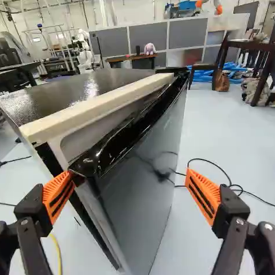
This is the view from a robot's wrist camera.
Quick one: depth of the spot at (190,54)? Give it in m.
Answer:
3.403 m
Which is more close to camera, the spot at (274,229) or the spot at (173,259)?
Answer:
The spot at (274,229)
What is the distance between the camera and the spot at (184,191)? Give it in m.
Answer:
0.973 m
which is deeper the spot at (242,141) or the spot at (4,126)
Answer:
The spot at (4,126)
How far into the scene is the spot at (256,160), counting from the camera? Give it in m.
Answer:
1.195 m
